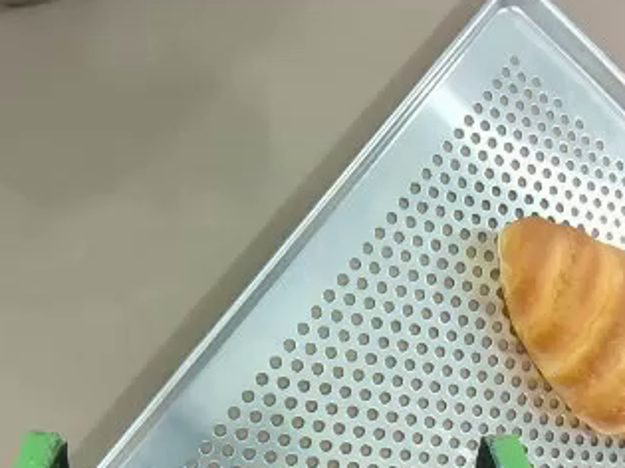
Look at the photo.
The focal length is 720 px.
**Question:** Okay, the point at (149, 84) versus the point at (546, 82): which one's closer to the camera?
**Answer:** point at (149, 84)

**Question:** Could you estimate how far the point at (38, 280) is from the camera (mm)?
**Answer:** 248

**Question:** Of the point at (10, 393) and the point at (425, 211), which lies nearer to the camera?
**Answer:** point at (10, 393)

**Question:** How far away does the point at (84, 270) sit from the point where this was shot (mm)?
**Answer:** 253

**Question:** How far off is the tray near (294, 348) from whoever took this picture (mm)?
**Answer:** 266

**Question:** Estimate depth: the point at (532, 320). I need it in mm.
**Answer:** 271

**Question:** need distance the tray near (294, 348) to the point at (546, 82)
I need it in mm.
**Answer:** 166

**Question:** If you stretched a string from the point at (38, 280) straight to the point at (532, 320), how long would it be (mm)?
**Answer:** 187

